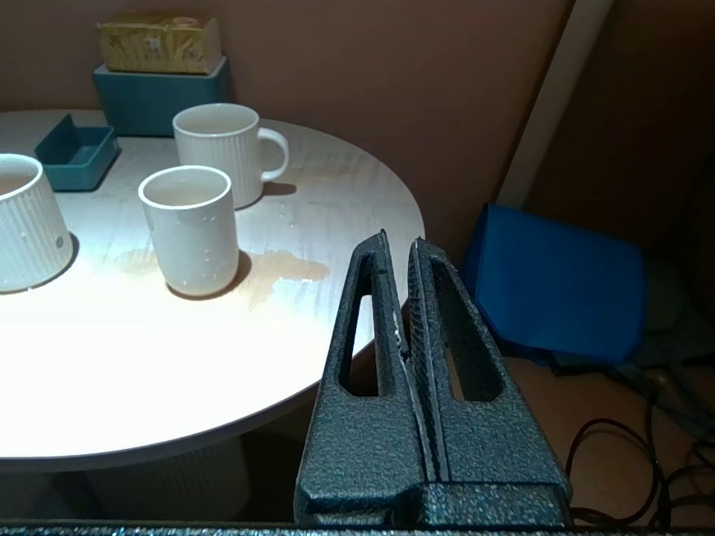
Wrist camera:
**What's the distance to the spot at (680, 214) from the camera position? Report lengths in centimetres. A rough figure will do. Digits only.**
84

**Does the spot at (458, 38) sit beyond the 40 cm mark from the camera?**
Yes

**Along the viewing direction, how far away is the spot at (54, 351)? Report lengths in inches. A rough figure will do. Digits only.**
15

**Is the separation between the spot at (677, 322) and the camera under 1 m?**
Yes

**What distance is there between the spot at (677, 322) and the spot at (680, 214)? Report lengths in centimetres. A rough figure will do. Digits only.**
20

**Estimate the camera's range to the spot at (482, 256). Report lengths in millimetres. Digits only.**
799

